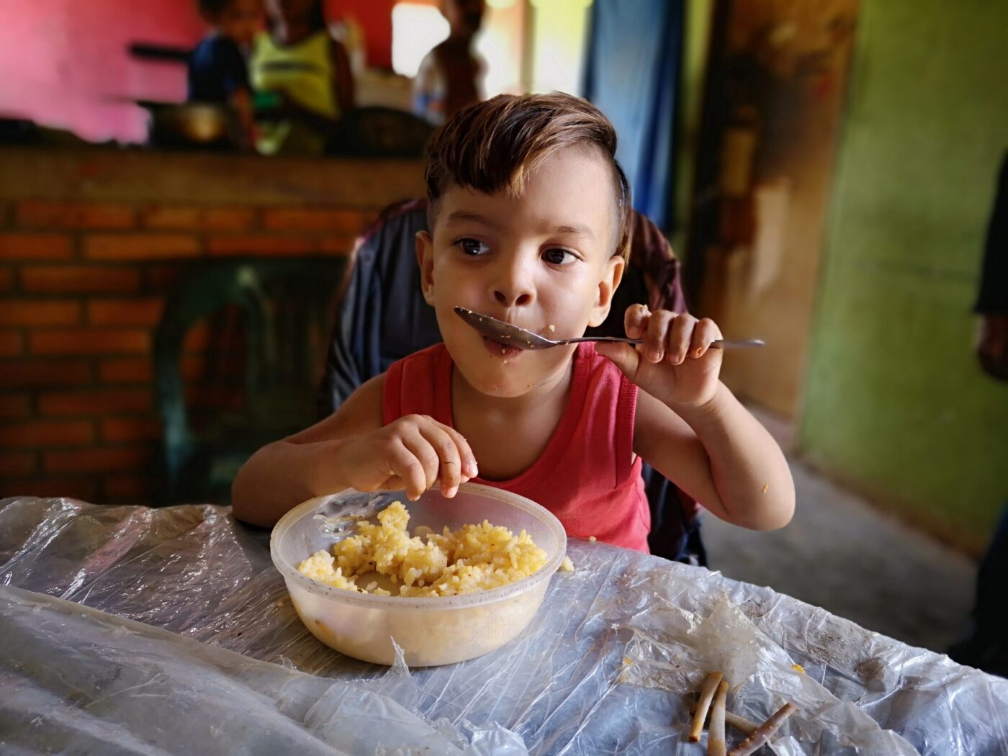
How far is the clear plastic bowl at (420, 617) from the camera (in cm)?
73.1
